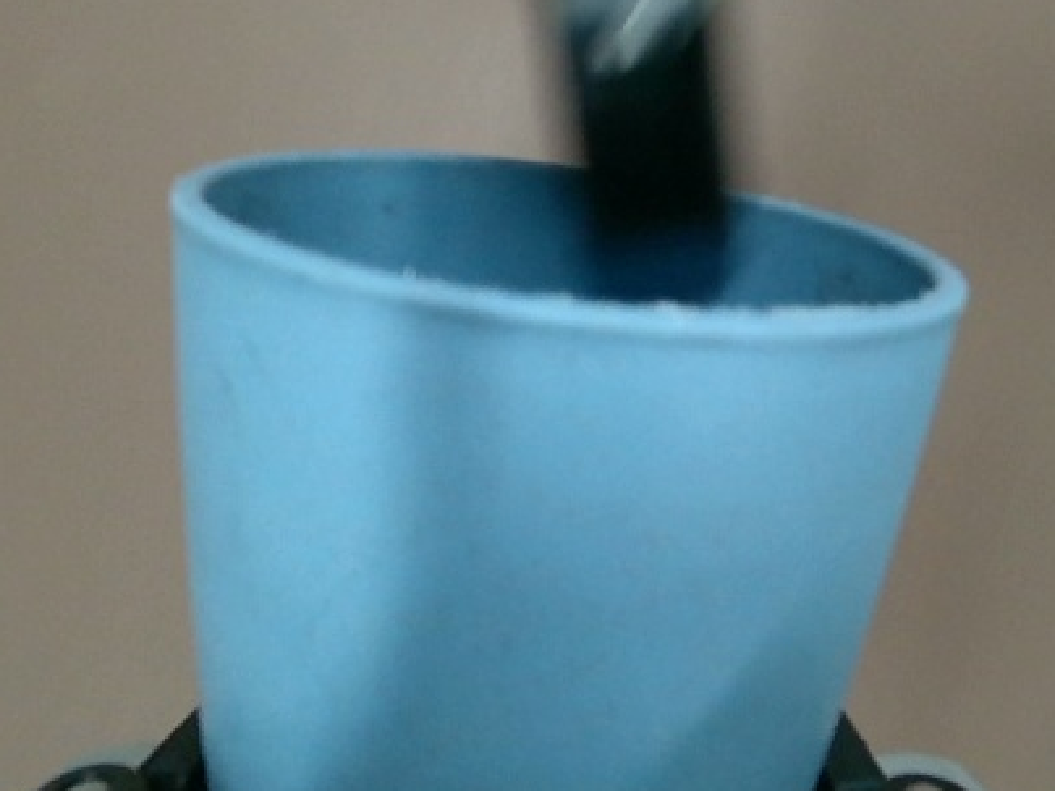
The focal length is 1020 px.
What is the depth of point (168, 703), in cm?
52.2
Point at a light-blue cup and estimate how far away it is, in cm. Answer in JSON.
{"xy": [540, 543], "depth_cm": 7.8}
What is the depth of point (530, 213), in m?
0.14
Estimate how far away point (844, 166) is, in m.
0.63
